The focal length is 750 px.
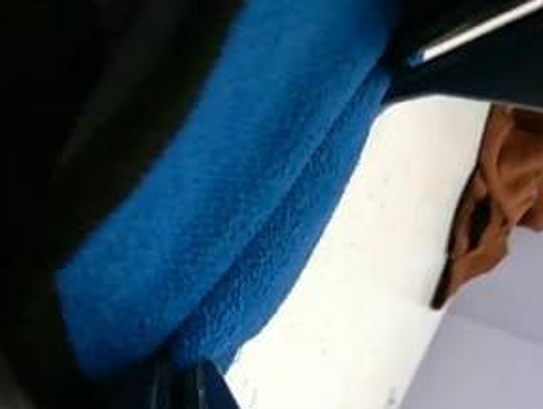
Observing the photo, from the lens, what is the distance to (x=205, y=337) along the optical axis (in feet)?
0.476

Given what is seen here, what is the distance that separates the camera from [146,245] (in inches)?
4.97

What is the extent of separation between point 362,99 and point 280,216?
0.040 metres

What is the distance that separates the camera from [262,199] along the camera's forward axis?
0.149 metres

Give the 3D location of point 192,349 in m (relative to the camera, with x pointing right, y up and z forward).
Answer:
(-0.015, -0.028, 0.141)

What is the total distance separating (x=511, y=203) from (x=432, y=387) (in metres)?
0.275

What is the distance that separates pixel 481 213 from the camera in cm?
70.0

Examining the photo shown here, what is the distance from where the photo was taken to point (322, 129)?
162mm

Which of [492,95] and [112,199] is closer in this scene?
[112,199]

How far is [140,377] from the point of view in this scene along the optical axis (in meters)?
0.121

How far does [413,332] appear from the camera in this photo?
670 mm

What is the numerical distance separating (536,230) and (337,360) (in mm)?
522

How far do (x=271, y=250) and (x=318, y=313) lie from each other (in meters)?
0.155

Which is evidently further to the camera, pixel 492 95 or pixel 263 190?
pixel 492 95

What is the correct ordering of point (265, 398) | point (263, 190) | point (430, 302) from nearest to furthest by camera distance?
1. point (263, 190)
2. point (265, 398)
3. point (430, 302)

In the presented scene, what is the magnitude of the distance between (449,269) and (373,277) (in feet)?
1.097

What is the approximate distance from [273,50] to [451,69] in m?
0.060

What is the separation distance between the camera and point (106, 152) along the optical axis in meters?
0.103

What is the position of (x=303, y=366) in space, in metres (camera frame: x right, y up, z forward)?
(0.014, -0.070, 0.322)

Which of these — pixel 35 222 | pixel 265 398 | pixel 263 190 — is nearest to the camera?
pixel 35 222

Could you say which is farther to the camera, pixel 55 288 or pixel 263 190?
pixel 263 190

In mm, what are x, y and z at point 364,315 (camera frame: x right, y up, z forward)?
(50, -62, 415)

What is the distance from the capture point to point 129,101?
10.5cm
